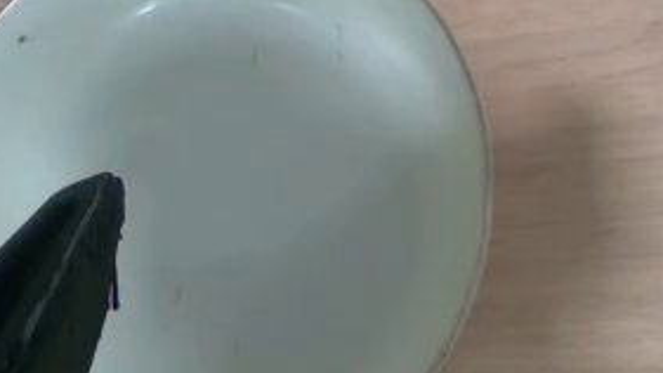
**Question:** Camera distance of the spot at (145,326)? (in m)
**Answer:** 0.20 metres

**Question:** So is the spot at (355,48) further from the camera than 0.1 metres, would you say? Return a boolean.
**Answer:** True

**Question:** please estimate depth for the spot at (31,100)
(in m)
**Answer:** 0.21 metres

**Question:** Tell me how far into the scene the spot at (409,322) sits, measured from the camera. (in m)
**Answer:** 0.18 metres

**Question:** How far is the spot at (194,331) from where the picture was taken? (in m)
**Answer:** 0.19 metres

